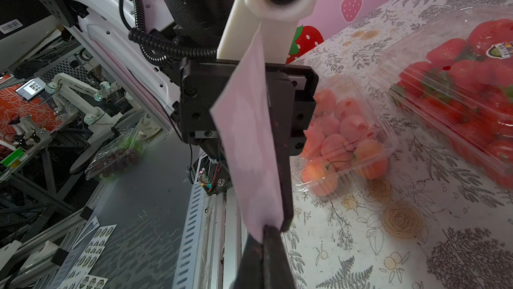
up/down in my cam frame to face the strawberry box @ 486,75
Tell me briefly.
Up in the wrist-cam view.

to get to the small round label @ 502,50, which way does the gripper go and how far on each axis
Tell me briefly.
Looks like 22.8 centimetres right, 4.3 centimetres up and 15.7 centimetres forward.

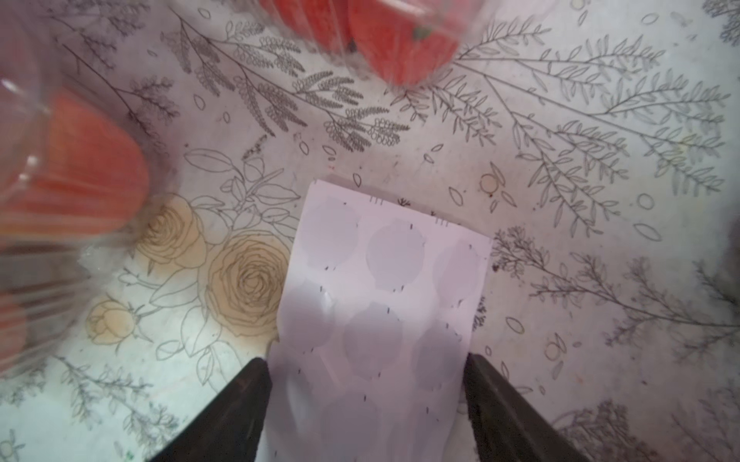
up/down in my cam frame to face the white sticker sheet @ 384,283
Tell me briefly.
Up in the wrist-cam view.

